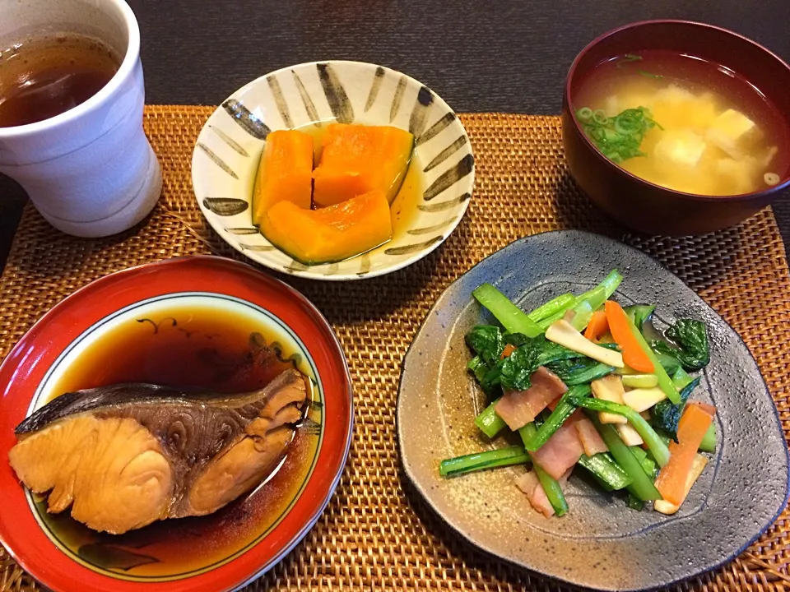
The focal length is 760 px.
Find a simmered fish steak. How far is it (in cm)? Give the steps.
Position in the image: (154, 450)
Edges: (13, 468), (295, 428)
Size in the image = √((295 − 13)² + (468 − 428)²) = 285 px
True size ≈ 11.3 cm
Distance from the camera = focal length × true size ÷ size in the image = 760 × 11.3 ÷ 285 = 30.1 cm
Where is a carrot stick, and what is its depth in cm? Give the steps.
Position in the image: (684, 451)
Edges: (666, 500), (701, 404)
Size in the image = √((701 − 666)² + (500 − 404)²) = 102 px
True size ≈ 4.4 cm
Distance from the camera = focal length × true size ÷ size in the image = 760 × 4.4 ÷ 102 = 32.8 cm
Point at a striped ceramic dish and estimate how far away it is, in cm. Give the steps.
Position in the image: (320, 108)
Edges: (194, 152), (473, 164)
Size in the image = √((473 − 194)² + (164 − 152)²) = 279 px
True size ≈ 14.4 cm
Distance from the camera = focal length × true size ÷ size in the image = 760 × 14.4 ÷ 279 = 39.2 cm
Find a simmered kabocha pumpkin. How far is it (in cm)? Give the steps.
Position in the image: (331, 228)
Edges: (267, 236), (392, 221)
Size in the image = √((392 − 267)² + (236 − 221)²) = 126 px
True size ≈ 6.0 cm
Distance from the camera = focal length × true size ÷ size in the image = 760 × 6.0 ÷ 126 = 36.2 cm
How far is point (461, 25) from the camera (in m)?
0.509
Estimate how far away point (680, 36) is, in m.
0.394
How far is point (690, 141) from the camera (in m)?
0.387
